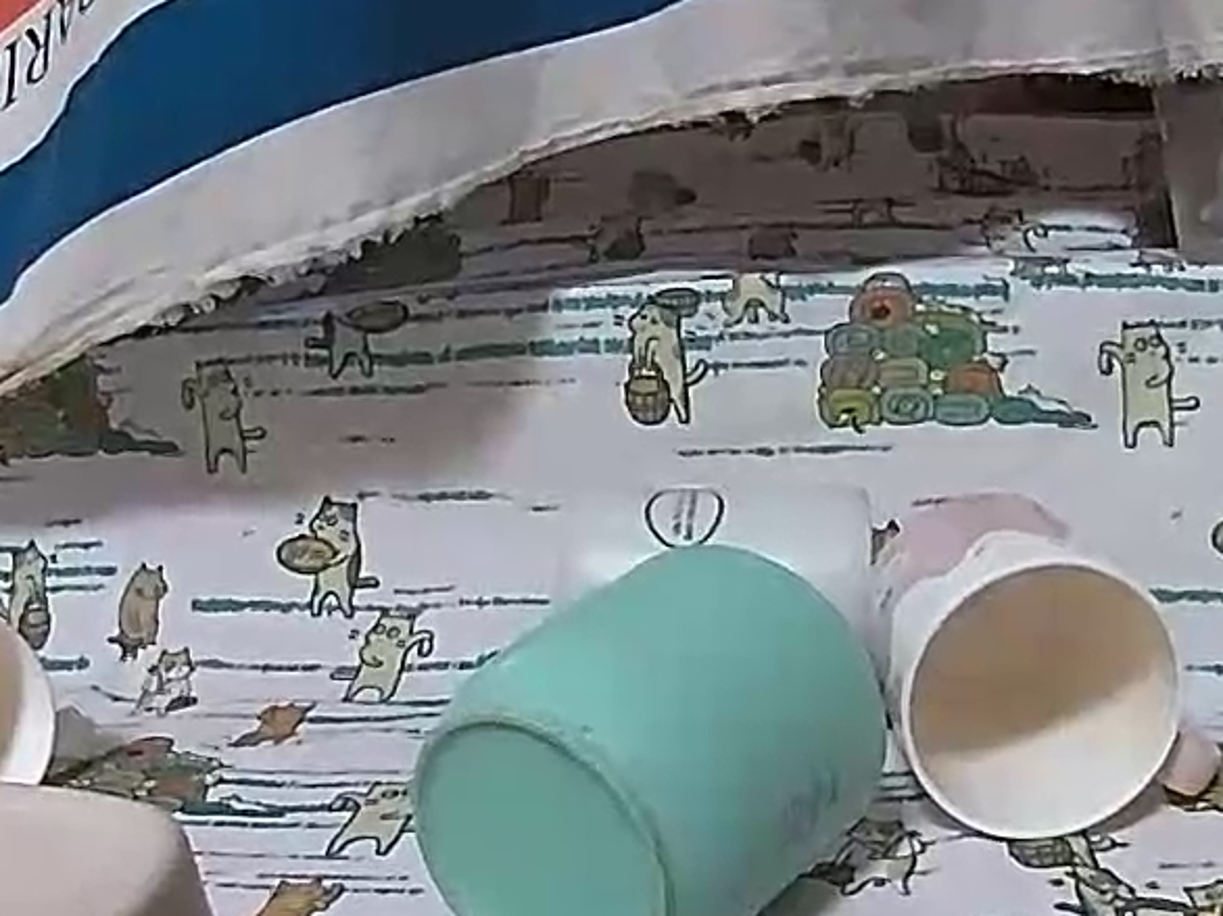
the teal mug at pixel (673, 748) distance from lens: 26 centimetres.
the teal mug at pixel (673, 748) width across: 8 centimetres.
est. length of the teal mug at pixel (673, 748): 12 centimetres.
